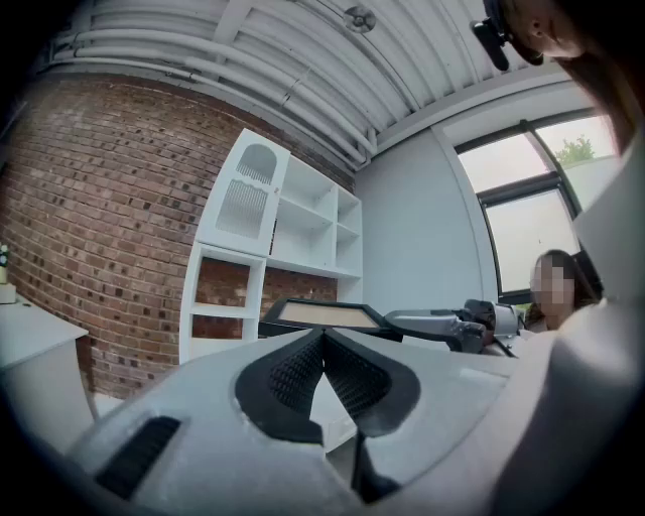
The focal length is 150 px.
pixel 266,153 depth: 71.9 centimeters.
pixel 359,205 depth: 123.6 centimeters.
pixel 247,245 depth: 58.8 centimeters.
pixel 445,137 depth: 98.8 centimeters.
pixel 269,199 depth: 68.3 centimeters.
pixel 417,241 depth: 112.5 centimeters.
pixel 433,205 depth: 106.5 centimeters.
